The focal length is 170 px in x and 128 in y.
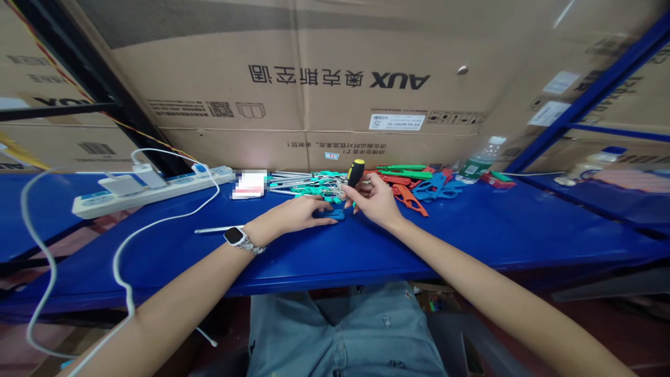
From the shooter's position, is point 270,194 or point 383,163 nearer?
point 270,194

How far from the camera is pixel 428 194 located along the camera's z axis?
440 millimetres

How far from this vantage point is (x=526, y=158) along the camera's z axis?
58.8 cm

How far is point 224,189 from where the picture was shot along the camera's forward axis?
42.7cm

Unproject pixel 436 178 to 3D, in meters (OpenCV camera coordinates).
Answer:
(0.278, -0.037, 0.487)

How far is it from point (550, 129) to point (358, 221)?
714 mm

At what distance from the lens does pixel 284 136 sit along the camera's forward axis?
454 millimetres

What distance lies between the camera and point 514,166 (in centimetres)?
62.1

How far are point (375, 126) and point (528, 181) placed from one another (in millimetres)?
665

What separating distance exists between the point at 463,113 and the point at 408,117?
14.6 cm

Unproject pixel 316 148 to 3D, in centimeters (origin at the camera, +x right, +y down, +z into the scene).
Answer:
(-7.0, -15.5, 48.9)

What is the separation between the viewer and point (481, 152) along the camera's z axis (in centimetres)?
49.3

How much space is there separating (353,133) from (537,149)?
2.069 ft

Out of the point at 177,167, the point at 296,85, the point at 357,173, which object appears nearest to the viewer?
the point at 357,173

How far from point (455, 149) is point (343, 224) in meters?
0.485

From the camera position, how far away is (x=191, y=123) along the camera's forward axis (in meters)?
0.409

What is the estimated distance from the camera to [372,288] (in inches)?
17.31

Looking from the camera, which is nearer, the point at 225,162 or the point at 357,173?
the point at 357,173

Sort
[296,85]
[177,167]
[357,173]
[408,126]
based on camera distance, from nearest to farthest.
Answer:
[357,173] → [296,85] → [408,126] → [177,167]

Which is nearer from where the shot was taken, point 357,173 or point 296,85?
point 357,173

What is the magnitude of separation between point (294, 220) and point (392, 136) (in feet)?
1.308

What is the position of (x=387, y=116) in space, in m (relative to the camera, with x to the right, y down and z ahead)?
(0.122, -0.243, 0.432)

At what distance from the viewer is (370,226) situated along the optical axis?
0.347m
